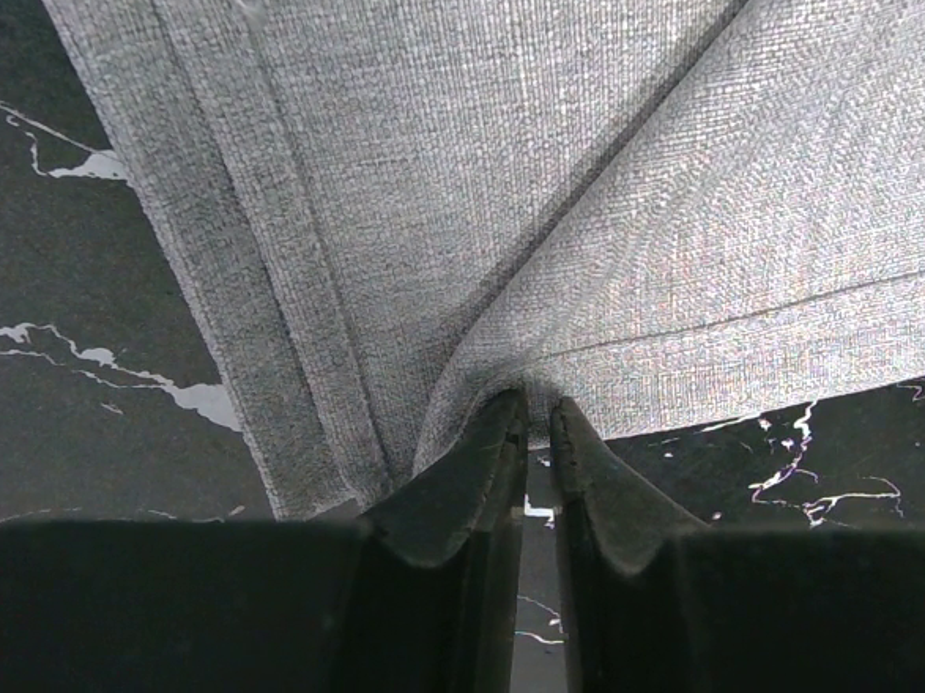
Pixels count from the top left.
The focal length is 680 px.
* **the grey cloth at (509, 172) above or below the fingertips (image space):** above
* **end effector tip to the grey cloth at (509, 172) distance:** 5.5 cm
